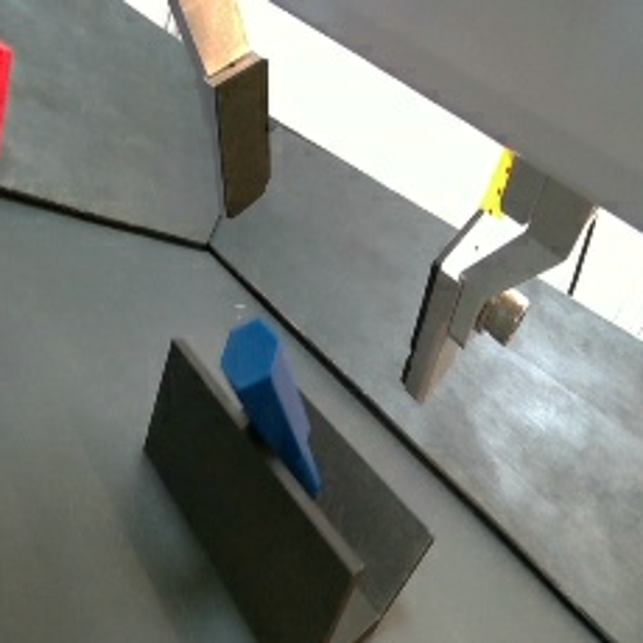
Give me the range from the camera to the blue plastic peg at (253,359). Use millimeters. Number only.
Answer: 153
